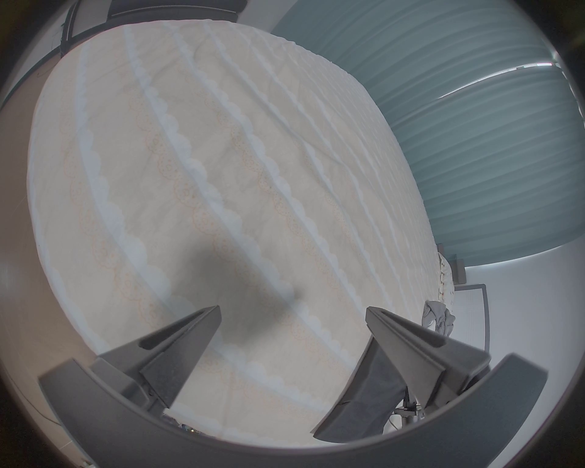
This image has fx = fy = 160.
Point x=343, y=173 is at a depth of 261 mm.
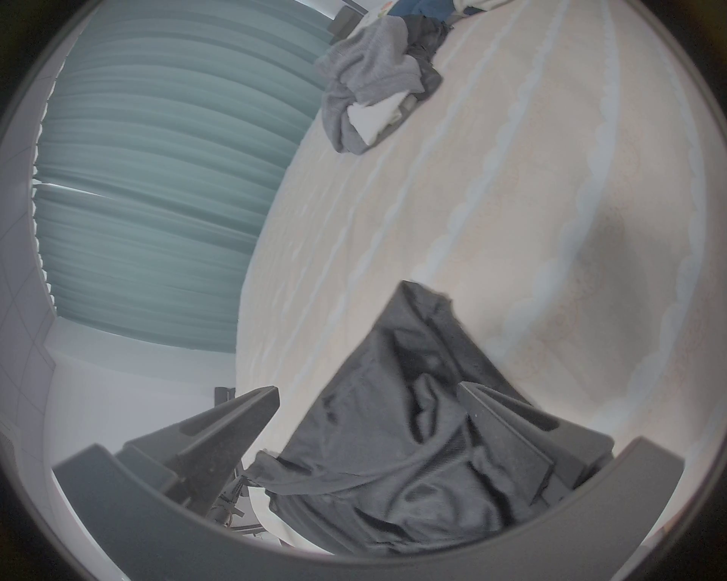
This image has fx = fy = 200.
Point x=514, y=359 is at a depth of 92 mm.
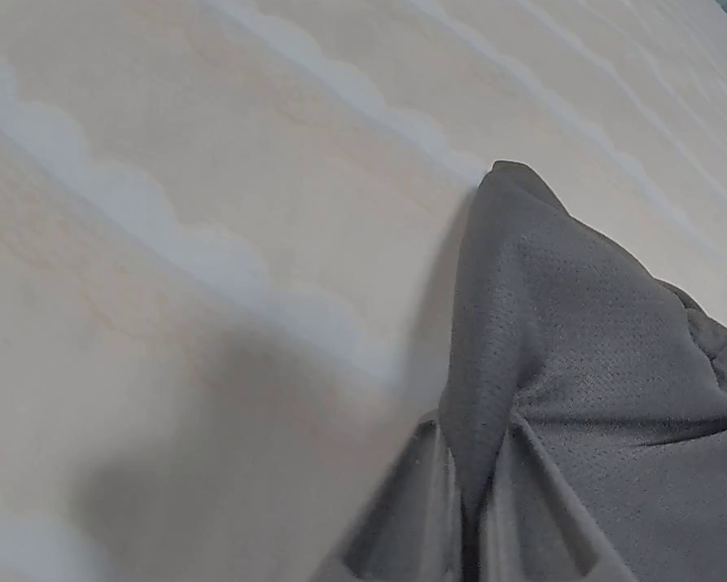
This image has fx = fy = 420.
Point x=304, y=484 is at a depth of 100 mm.
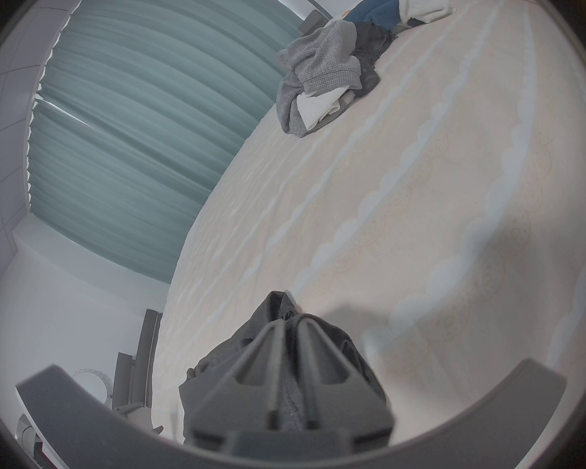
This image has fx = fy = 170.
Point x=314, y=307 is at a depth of 131 mm.
